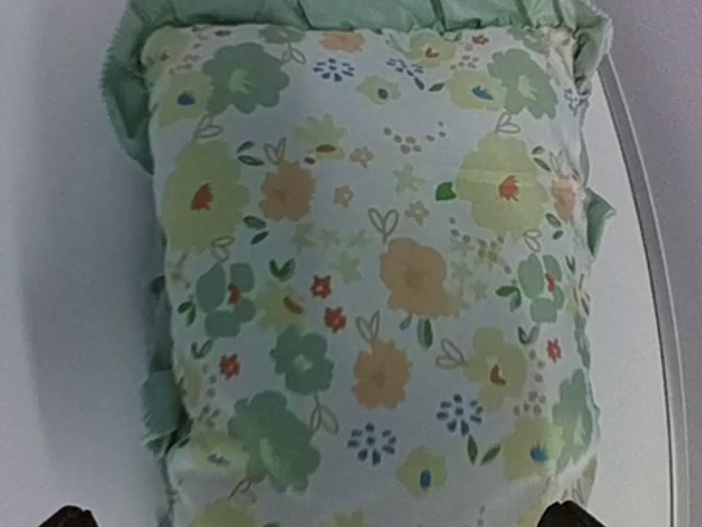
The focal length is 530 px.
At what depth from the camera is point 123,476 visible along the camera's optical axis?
0.536ft

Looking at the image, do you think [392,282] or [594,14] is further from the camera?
[594,14]

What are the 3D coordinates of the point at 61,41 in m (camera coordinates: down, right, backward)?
(-0.090, -0.114, -0.178)

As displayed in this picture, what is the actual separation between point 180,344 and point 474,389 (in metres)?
0.075

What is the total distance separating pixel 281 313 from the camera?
124 millimetres

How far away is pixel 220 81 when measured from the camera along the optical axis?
0.450 ft

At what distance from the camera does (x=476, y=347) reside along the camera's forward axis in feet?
0.408

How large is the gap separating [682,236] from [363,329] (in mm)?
199

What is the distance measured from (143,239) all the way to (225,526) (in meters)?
0.101

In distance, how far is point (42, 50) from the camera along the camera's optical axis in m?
0.176

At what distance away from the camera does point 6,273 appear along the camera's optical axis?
0.163 meters

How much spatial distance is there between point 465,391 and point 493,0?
0.130 m

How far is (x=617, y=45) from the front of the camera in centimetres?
24.8

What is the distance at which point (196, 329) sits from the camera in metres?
0.129

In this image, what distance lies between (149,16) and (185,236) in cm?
7.6

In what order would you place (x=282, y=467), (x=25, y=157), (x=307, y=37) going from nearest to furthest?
(x=282, y=467) < (x=307, y=37) < (x=25, y=157)

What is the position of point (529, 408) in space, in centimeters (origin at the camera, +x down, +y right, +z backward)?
(3.6, 4.5, -12.5)

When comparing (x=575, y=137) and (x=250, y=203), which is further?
(x=575, y=137)

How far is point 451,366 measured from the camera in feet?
0.402

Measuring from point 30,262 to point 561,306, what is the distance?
0.173m

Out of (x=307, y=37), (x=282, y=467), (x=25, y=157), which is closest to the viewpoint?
(x=282, y=467)

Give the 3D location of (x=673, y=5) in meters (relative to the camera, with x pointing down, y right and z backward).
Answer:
(-0.124, 0.157, -0.205)

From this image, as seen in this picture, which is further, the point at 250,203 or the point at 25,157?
the point at 25,157
